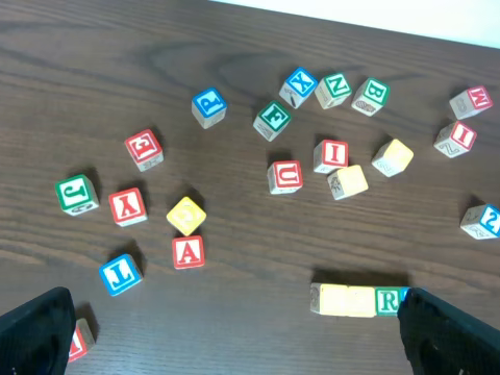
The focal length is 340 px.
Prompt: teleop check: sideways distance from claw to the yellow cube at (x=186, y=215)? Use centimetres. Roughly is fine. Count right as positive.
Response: -5

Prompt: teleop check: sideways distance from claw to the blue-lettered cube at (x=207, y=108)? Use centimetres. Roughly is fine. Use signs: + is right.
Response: -3

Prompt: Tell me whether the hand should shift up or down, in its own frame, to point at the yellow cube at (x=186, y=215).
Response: down

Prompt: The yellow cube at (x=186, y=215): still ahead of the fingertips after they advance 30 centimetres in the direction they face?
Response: no

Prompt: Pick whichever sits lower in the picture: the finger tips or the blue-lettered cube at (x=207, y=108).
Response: the finger tips

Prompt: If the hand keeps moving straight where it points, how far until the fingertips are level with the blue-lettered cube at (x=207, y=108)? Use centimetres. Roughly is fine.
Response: 30

